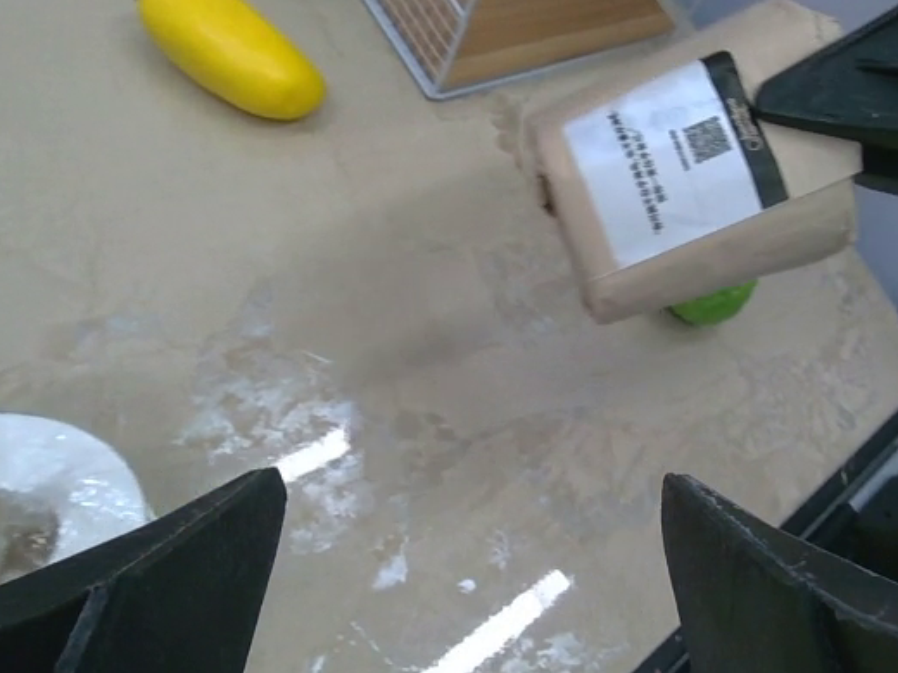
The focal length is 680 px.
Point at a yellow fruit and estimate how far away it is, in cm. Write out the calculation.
Location: (202, 25)
Edge pixels: (199, 83), (257, 14)
Apparent size = sqrt((257 - 199)**2 + (83 - 14)**2) = 90 px
True size ~ 5.8 cm
Distance = focal length * true size / apparent size = 680 * 5.8 / 90 = 43.8 cm
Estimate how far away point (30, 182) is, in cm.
39.2
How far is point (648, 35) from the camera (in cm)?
65.0
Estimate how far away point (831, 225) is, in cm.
25.4
